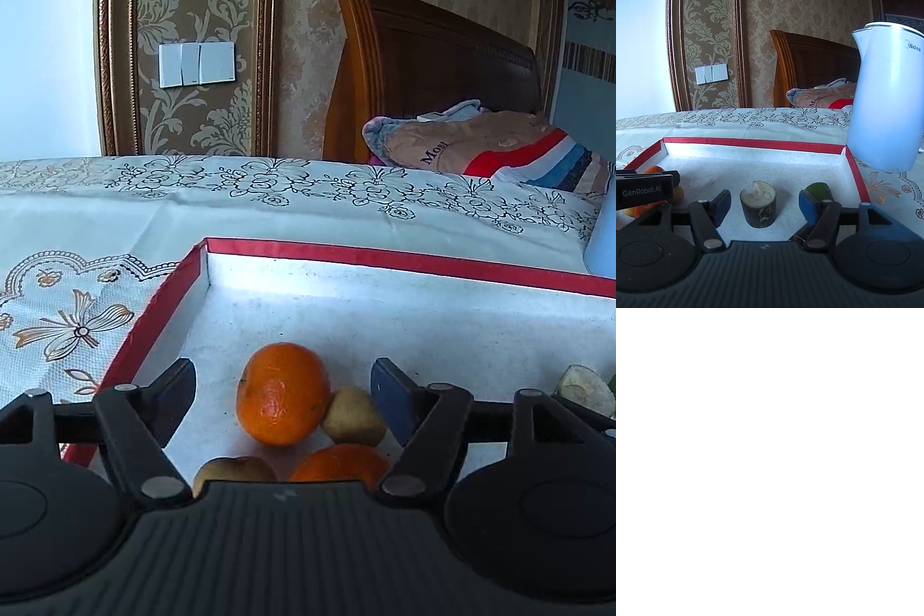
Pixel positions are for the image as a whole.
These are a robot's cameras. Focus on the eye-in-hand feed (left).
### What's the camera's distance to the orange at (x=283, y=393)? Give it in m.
The camera is 0.151 m from the orange at (x=283, y=393).

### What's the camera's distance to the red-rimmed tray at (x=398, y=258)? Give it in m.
The camera is 0.249 m from the red-rimmed tray at (x=398, y=258).

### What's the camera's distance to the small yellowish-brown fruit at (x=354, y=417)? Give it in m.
The camera is 0.156 m from the small yellowish-brown fruit at (x=354, y=417).

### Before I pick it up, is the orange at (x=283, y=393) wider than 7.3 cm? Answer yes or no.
no

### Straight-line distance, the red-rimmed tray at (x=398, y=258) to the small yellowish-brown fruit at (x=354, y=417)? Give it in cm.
About 12.2 cm.

